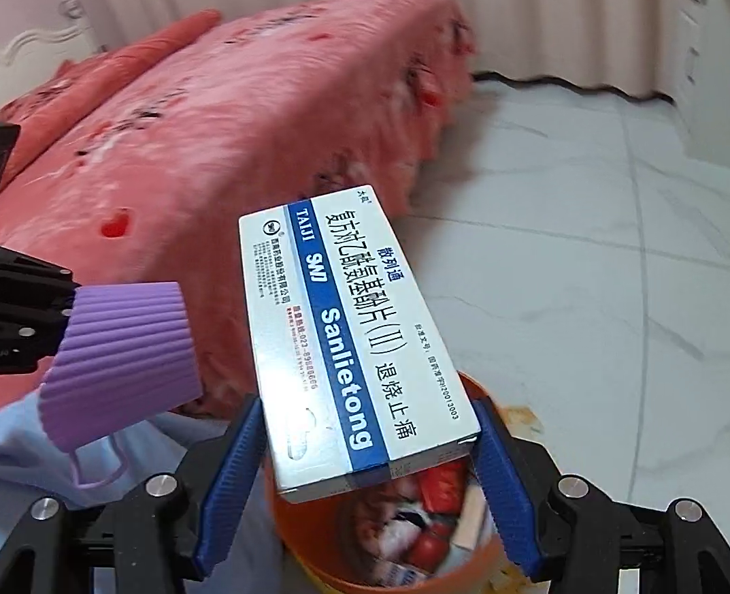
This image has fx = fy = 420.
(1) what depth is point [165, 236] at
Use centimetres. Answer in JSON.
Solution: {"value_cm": 43.5}
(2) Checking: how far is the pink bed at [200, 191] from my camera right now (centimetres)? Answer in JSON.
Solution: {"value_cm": 47.2}
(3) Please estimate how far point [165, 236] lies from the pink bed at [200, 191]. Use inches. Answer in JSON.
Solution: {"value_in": 2.9}
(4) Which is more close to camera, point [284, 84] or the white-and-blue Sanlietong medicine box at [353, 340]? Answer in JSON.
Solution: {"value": "white-and-blue Sanlietong medicine box at [353, 340]"}
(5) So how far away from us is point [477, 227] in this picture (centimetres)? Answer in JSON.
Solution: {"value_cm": 101.6}
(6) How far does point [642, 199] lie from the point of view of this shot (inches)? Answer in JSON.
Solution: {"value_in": 37.6}
